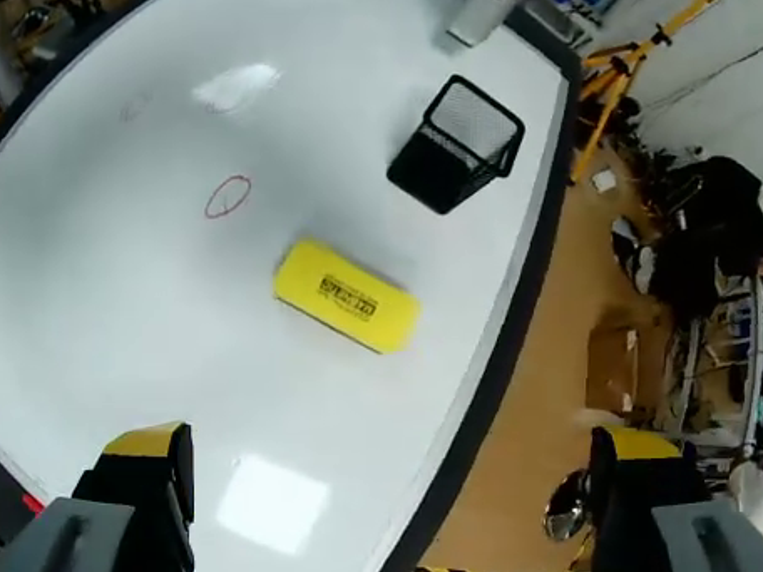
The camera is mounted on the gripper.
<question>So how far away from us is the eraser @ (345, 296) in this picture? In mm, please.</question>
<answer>263 mm</answer>
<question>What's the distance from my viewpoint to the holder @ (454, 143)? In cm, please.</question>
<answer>24.0 cm</answer>
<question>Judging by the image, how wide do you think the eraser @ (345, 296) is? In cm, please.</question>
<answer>5.1 cm</answer>
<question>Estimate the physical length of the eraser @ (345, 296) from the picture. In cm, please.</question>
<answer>11.5 cm</answer>
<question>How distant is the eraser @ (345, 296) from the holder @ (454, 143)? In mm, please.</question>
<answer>139 mm</answer>
